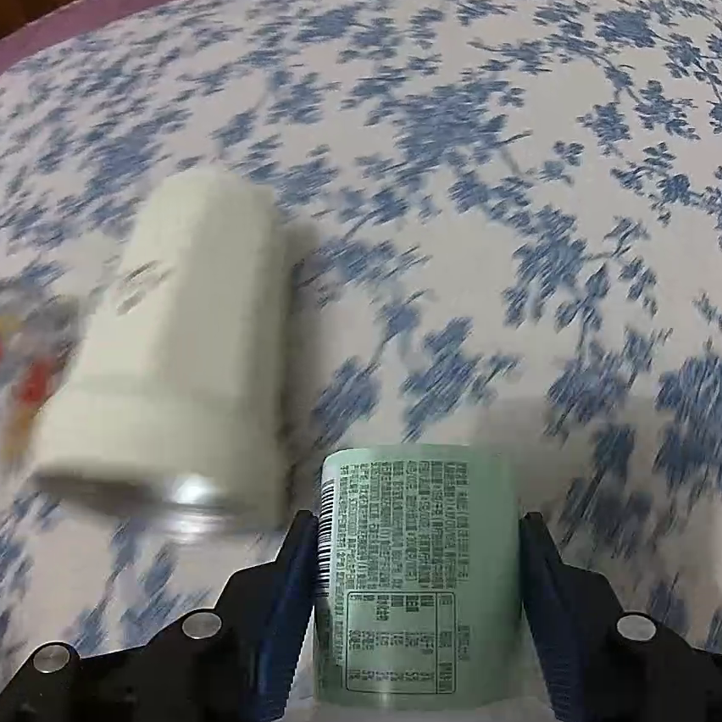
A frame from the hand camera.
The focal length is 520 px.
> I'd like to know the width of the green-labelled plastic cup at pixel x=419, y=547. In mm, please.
Approximately 40 mm.
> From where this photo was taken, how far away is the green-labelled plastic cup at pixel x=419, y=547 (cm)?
9.6 cm or so.
